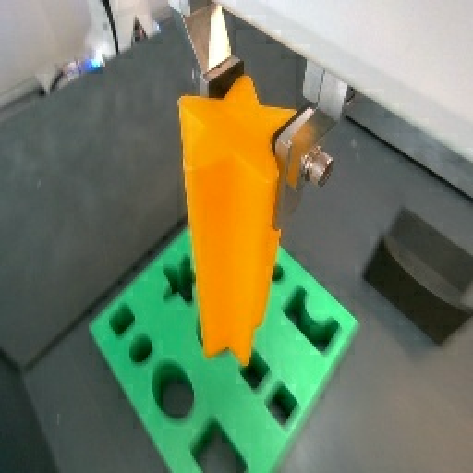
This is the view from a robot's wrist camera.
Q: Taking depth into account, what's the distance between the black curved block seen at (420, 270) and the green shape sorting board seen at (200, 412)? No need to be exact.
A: I get 352 mm.
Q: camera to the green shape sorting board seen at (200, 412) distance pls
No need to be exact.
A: Roughly 300 mm.
